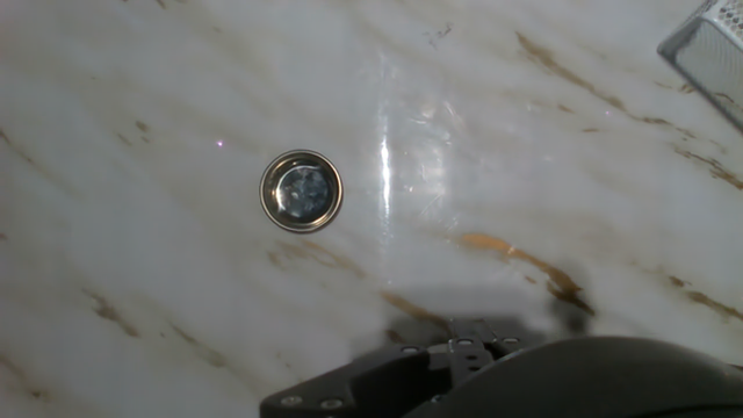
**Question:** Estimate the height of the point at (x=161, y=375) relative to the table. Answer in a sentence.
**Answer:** It's 0.0 inches up.

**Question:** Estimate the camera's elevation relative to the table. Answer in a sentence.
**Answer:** It's 15.5 inches up.

